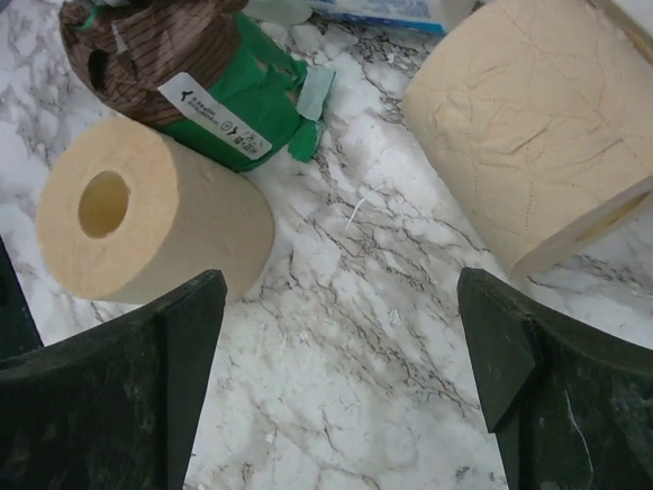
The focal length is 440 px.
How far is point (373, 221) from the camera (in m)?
0.312
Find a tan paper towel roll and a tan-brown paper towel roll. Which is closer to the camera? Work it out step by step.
Tan paper towel roll: at (138, 214), depth ≈ 24.7 cm
Tan-brown paper towel roll: at (555, 135), depth ≈ 18.2 cm
Depths: 18.2 < 24.7
Closer: tan-brown paper towel roll
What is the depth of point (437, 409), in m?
0.271
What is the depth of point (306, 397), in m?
0.302
